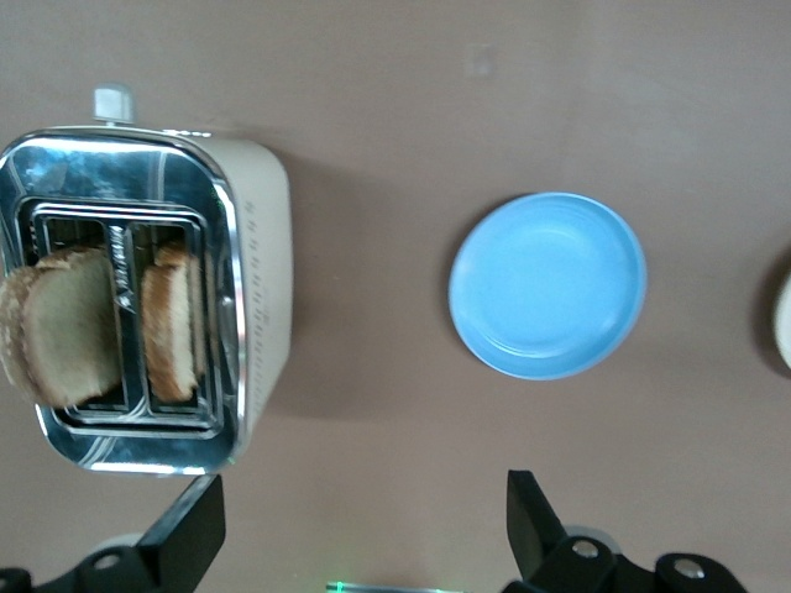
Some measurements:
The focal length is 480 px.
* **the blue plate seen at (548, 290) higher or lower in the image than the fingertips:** higher
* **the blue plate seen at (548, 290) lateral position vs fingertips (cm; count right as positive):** 16.6
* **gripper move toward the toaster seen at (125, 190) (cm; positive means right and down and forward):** (-15.9, -11.9, 13.9)
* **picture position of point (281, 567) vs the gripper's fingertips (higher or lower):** lower
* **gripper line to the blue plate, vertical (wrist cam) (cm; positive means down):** -4.4
